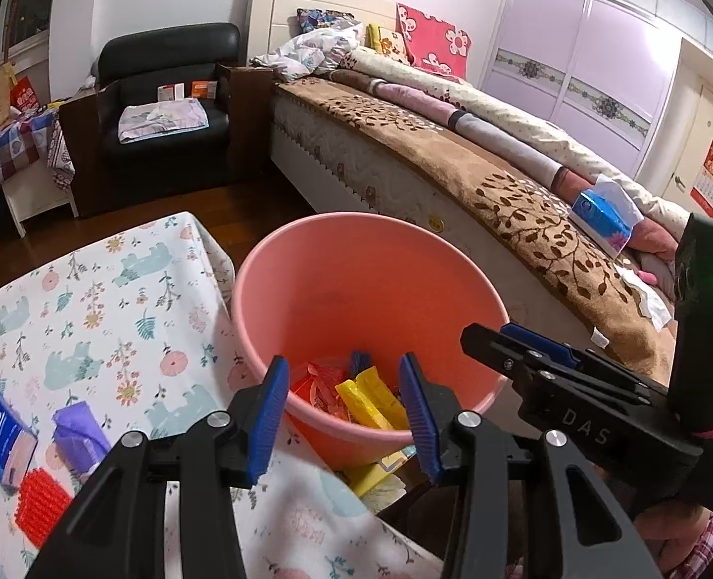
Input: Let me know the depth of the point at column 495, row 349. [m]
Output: 0.143 metres
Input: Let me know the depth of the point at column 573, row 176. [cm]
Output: 53.7 centimetres
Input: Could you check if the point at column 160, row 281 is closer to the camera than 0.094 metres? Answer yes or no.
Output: No
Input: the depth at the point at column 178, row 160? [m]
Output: 0.987 metres
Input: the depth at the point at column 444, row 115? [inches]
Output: 29.5 inches
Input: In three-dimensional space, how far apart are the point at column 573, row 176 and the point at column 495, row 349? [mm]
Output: 652 millimetres
